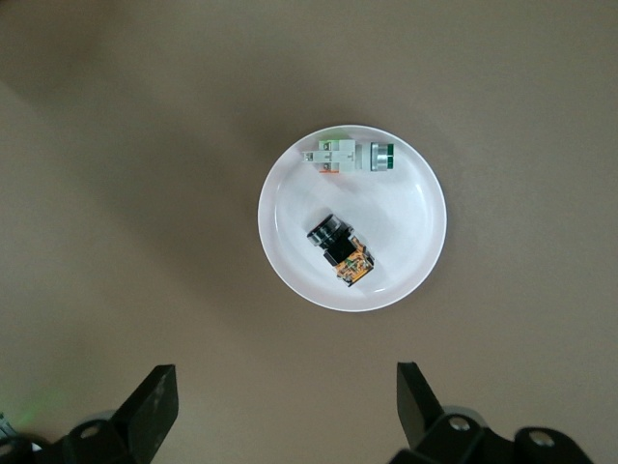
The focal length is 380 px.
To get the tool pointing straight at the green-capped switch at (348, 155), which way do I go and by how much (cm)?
Aiming the tool tip at the green-capped switch at (348, 155) without moving forward requires 4.5 cm to the right and 10.9 cm up.
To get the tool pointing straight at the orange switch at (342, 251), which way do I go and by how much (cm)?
Aiming the tool tip at the orange switch at (342, 251) without moving forward requires 4.3 cm to the right and 1.9 cm up.
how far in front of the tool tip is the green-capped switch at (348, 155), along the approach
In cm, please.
Projected onto the approach axis, the distance from the fingertips to the green-capped switch at (348, 155) comes to 18.4 cm.
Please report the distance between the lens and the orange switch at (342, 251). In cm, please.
The depth at the orange switch at (342, 251) is 36.4 cm.
